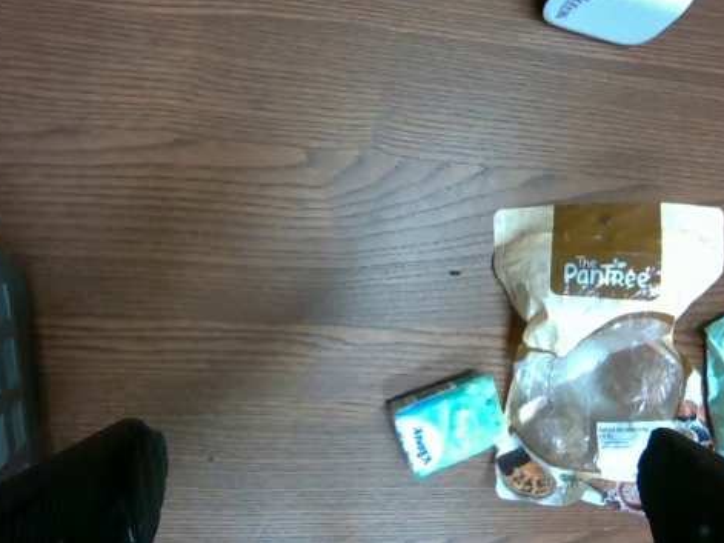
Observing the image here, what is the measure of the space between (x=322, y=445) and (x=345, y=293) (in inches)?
4.42

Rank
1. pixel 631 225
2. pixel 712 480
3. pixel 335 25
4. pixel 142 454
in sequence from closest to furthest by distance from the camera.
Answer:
pixel 712 480 < pixel 142 454 < pixel 631 225 < pixel 335 25

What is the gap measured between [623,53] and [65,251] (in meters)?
0.428

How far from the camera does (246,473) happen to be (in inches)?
14.19

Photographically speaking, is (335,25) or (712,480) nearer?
(712,480)

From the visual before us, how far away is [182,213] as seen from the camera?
346 mm

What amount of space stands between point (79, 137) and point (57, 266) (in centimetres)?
8.6

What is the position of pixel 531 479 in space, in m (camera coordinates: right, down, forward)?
(0.123, 0.151, 0.352)

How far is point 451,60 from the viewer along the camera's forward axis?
35.9 centimetres

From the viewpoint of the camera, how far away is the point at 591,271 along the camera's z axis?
32.5 cm

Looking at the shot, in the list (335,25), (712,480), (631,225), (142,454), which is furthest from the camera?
(335,25)

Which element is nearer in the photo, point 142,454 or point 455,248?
point 142,454

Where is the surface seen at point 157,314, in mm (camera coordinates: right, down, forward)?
(-138, 29, 348)

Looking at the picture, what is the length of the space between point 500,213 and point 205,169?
0.212 metres

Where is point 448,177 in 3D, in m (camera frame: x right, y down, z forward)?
(0.063, -0.069, 0.363)

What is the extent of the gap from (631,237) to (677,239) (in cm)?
2.9

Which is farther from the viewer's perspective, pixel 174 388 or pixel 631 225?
pixel 174 388

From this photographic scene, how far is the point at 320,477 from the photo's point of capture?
14.40 inches

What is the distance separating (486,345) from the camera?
0.372 m

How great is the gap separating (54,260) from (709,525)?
37.2 centimetres

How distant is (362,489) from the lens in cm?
36.9

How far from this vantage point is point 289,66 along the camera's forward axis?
348mm

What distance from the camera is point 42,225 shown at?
0.338 meters
